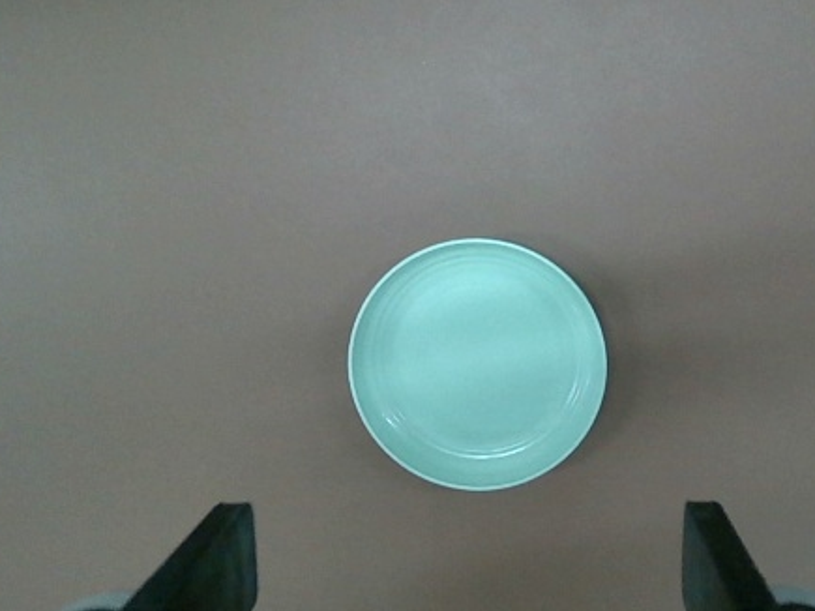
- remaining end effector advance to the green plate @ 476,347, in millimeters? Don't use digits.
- Four hundred seven millimetres
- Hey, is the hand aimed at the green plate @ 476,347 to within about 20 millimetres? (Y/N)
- N
